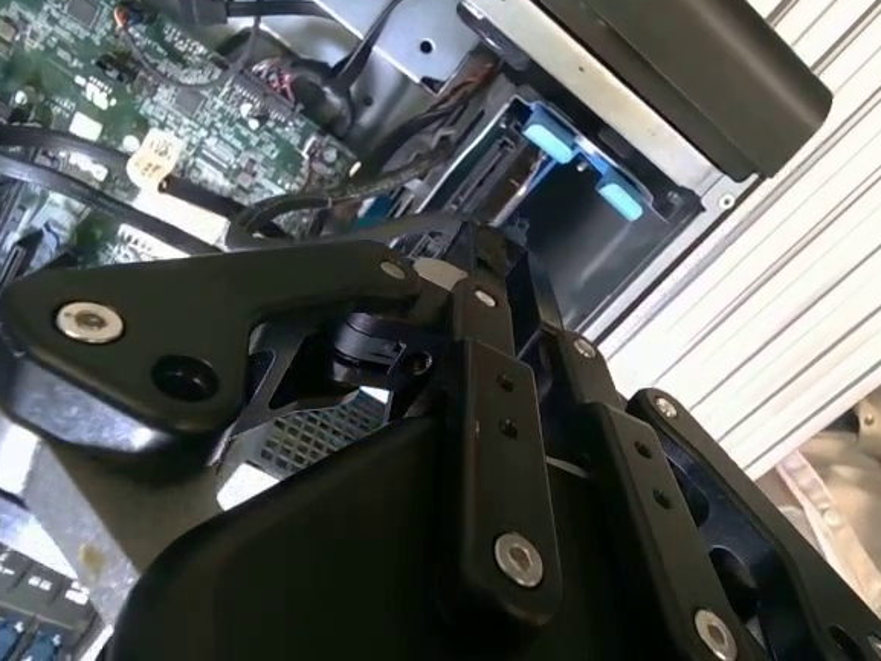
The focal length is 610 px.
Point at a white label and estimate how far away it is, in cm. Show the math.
Location: (156, 157)
Opposite edges: (137, 185), (172, 135)
Size in the image = √((172 - 137)² + (185 - 135)²) = 61 px
Actual size ≈ 2.1 cm
Distance from the camera = focal length × actual size / size in the image = 610 × 2.1 / 61 = 21.0 cm
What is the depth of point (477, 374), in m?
0.09
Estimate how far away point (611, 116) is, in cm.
17.1
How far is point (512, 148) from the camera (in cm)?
19.2
